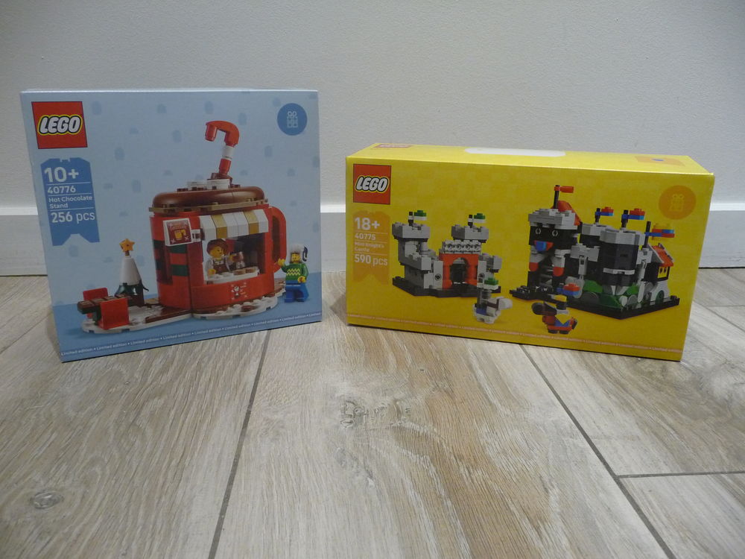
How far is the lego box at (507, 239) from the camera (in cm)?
50.3
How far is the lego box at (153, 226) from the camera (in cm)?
48.3
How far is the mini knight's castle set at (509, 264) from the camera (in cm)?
50.3
